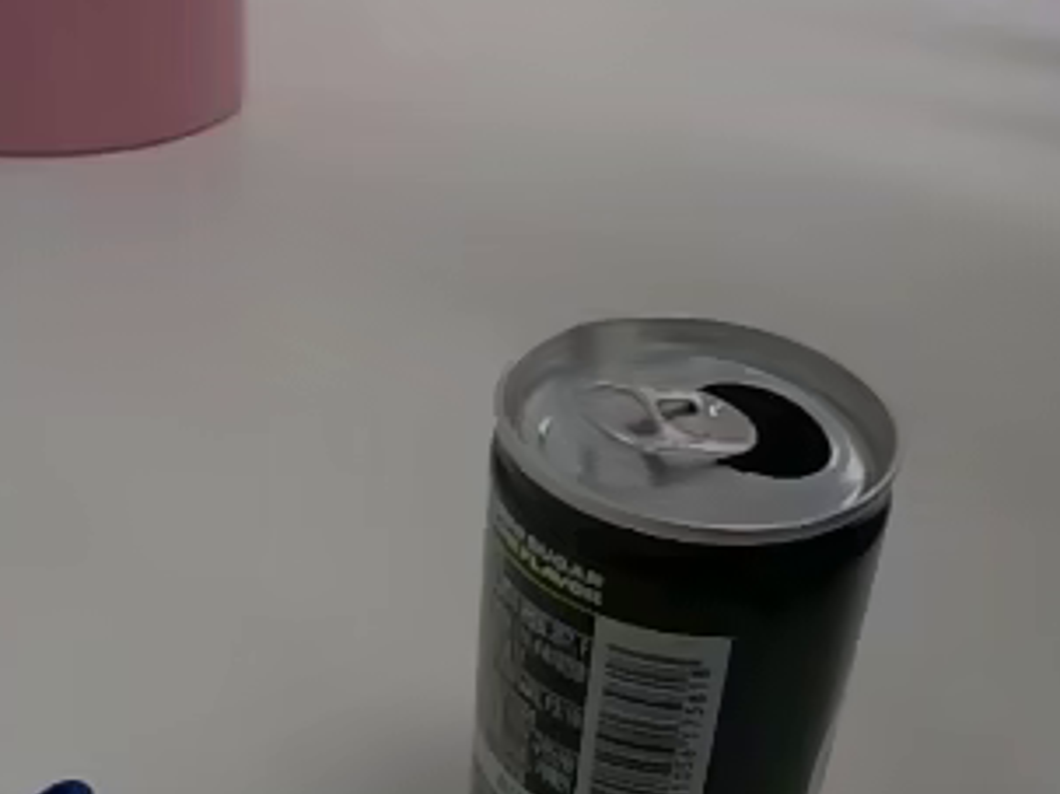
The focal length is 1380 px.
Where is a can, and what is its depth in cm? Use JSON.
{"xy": [676, 582], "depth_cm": 16.1}
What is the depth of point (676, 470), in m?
0.170
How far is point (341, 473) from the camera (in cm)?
33.9
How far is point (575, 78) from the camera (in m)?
0.618
